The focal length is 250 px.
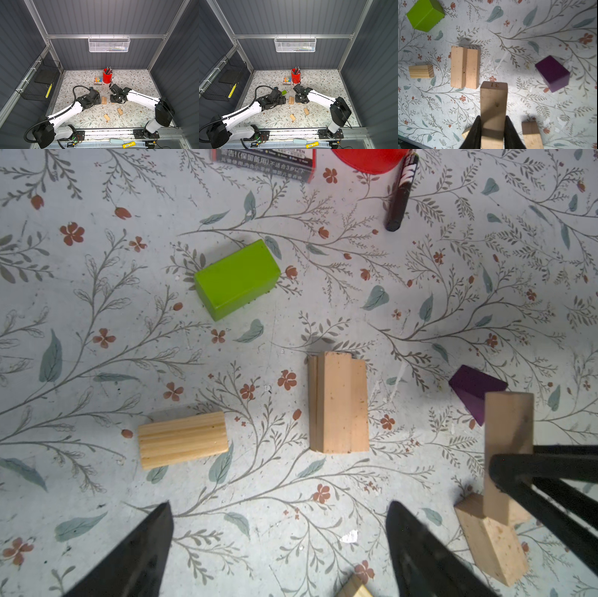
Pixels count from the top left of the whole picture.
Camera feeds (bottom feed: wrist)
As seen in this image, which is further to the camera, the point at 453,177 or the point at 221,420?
the point at 453,177

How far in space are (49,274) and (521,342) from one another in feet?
1.535

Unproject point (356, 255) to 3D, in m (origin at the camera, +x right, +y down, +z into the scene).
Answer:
(0.056, -0.110, 0.259)

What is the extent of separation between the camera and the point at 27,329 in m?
0.164

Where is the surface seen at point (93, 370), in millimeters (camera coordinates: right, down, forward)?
(-152, -2, 175)

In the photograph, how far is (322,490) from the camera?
0.723ft

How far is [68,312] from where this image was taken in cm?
17.4

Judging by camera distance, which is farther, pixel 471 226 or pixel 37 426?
pixel 471 226

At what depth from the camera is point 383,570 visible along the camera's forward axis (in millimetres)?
230

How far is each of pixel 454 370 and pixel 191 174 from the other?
31.2 cm

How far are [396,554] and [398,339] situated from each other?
20.6 centimetres

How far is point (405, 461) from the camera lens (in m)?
0.250

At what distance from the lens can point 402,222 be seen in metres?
0.282

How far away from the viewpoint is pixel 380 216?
0.274 meters

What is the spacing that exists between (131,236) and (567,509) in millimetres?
343

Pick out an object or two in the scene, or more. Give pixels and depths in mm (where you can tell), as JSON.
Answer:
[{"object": "black marker", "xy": [401, 191], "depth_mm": 268}, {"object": "marker box", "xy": [261, 160]}, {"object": "lime-green brick", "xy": [235, 279], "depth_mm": 187}, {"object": "grooved brick", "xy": [182, 440], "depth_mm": 177}]

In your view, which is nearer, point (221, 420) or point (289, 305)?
point (221, 420)

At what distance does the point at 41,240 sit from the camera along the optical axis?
173 millimetres
